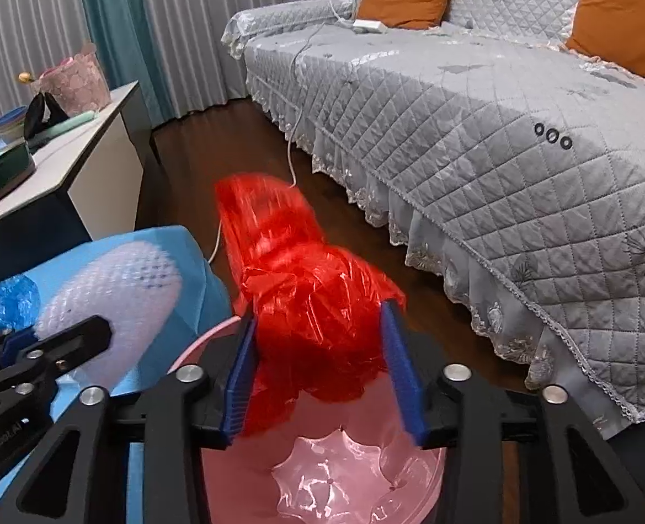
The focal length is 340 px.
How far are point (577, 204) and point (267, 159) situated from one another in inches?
45.53

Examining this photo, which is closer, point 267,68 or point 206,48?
point 267,68

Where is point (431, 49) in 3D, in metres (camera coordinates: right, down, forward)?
(0.228, -0.434, 0.574)

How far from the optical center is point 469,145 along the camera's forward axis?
0.38m

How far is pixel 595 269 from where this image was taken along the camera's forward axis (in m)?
0.26

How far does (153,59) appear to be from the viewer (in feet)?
5.40

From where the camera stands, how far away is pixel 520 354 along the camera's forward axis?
0.45 metres

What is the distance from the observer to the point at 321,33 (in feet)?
3.67

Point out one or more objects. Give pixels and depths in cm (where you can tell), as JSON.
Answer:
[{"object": "white side table", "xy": [62, 164], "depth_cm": 40.7}, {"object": "red plastic bag", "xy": [304, 308], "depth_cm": 11.2}, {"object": "pink bin", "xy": [321, 523]}, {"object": "grey quilted sofa", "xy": [514, 131], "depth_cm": 31.0}]

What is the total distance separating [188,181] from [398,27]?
1.01 m

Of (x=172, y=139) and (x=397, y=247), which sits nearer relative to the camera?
(x=397, y=247)

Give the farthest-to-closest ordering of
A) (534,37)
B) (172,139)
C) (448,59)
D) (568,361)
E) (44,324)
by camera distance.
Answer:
(172,139) > (534,37) > (448,59) > (568,361) > (44,324)

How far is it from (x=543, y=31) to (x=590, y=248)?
0.85 meters

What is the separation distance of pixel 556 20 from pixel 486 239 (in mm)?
805

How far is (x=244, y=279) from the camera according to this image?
5.18 inches

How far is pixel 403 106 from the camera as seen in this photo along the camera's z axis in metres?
0.48

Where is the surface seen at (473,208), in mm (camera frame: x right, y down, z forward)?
(206, -69, 426)

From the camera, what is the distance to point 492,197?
0.38 m
